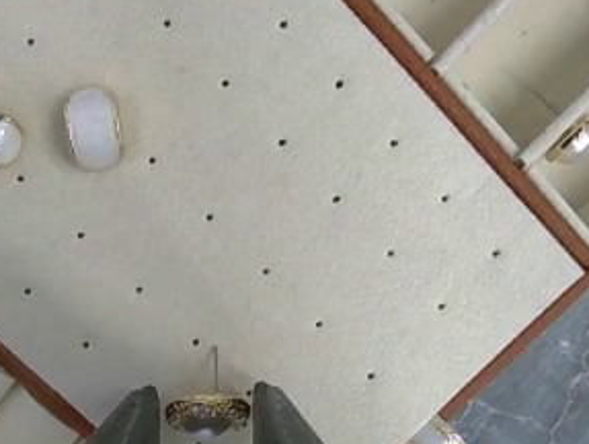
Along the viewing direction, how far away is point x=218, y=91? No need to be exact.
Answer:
15 cm
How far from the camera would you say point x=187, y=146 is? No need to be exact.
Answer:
15 cm
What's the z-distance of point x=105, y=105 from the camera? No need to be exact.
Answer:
14 cm
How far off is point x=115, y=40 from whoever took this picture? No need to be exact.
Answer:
14 cm
